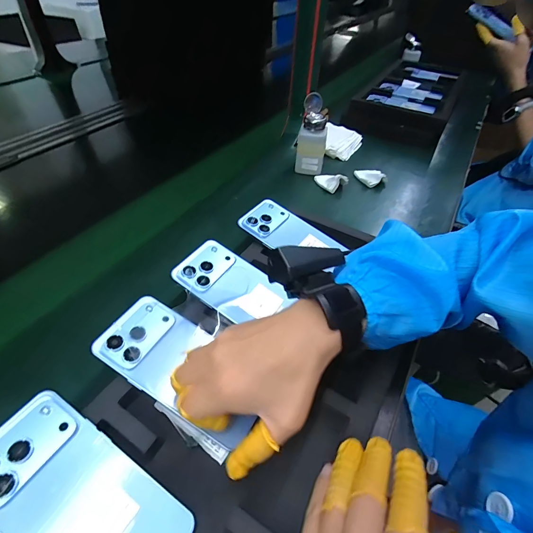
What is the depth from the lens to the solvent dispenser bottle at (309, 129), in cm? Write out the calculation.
Opposite edges: (317, 92), (306, 175)
Actual span across the view ≈ 15.3 cm
Span in the image = √((317 − 306)² + (175 − 92)²) = 84 px
Focal length ≈ 310 px
Distance = focal length × actual span ÷ span in the image = 310 × 15.3 ÷ 84 = 56.5 cm
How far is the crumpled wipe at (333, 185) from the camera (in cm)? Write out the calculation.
Opposite edges: (314, 180), (348, 179)
Actual span across the view ≈ 6.4 cm
Span in the image = √((348 − 314)² + (180 − 179)²) = 34 px
Distance = focal length × actual span ÷ span in the image = 310 × 6.4 ÷ 34 = 58.4 cm
